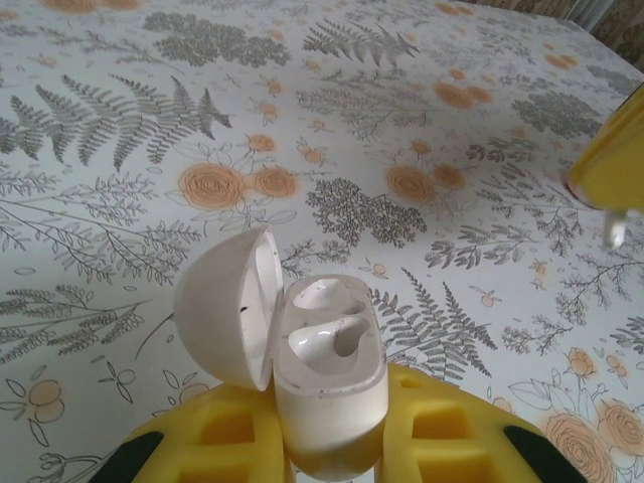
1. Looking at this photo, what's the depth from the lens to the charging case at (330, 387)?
approximately 6.0 centimetres
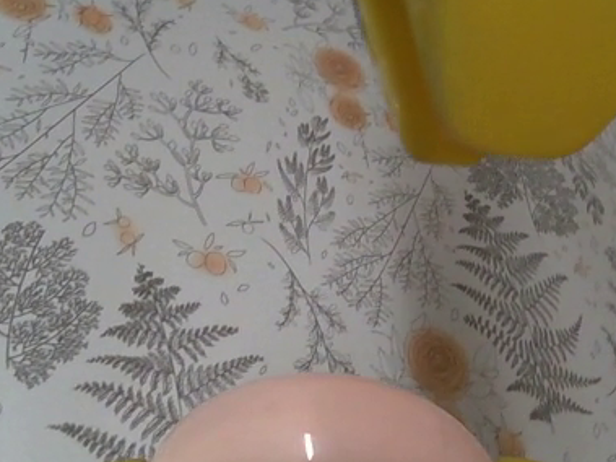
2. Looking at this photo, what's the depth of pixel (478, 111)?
approximately 7.1 centimetres
